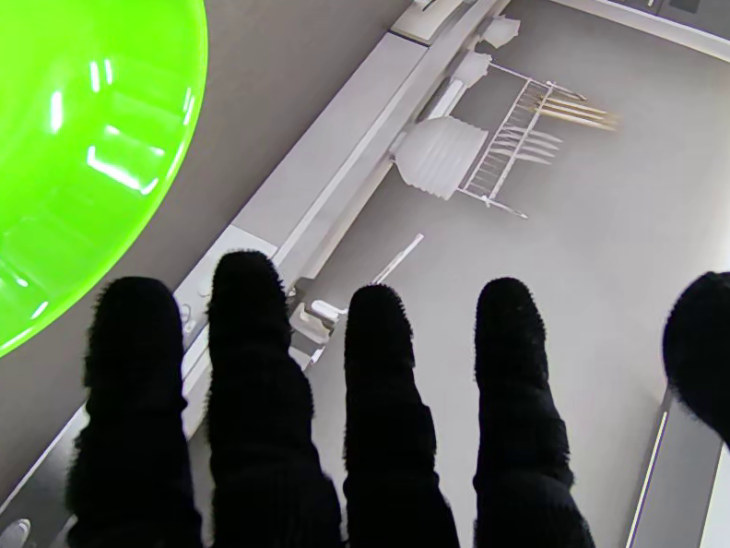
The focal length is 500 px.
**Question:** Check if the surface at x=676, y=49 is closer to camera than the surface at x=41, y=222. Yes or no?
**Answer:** No

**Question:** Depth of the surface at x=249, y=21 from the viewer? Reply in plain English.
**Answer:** Around 34.1 centimeters.

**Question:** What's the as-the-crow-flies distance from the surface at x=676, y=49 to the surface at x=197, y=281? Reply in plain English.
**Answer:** approx 65.7 centimeters

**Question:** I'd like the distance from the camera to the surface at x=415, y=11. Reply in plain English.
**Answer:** Looks like 64.7 centimeters.

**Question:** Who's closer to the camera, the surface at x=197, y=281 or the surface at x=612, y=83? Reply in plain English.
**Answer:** The surface at x=197, y=281 is in front.

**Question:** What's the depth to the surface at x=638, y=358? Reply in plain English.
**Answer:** It's 45.3 centimeters away.

